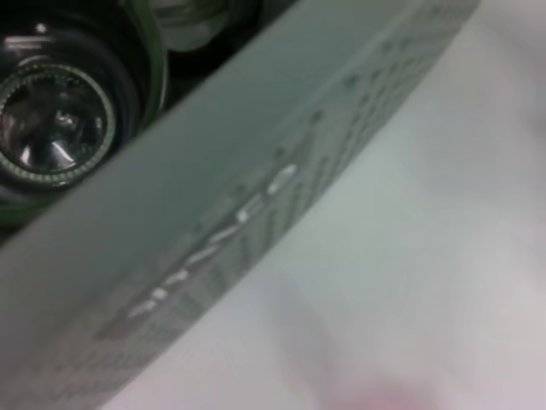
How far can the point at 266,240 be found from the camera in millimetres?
171

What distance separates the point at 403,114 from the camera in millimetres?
228

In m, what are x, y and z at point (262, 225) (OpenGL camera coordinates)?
(-0.001, -0.005, -0.139)

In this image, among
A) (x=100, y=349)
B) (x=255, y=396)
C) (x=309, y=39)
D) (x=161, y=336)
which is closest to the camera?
(x=309, y=39)

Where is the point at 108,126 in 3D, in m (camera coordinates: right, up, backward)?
(-0.052, 0.027, -0.172)

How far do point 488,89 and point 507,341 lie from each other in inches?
4.27

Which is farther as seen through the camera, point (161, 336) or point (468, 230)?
point (468, 230)

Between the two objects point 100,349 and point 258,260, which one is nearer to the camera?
point 100,349

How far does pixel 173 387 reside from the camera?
0.647ft

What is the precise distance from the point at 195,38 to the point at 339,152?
0.272ft

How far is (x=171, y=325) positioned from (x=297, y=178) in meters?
0.058

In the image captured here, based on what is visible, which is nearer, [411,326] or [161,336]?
[161,336]

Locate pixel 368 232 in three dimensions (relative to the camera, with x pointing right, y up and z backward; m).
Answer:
(0.042, -0.010, -0.214)

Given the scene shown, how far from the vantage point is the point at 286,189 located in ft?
0.408

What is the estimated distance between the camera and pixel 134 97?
6.64 inches

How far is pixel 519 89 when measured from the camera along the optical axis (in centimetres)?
23.4

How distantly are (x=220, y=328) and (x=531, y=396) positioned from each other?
0.122m

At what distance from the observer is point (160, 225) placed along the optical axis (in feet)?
0.183

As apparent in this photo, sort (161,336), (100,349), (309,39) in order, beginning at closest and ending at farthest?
(309,39) → (100,349) → (161,336)

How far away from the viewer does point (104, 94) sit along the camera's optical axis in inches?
6.77

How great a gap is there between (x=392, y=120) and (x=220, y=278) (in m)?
0.116

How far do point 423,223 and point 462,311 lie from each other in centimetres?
3.8

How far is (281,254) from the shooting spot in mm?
211
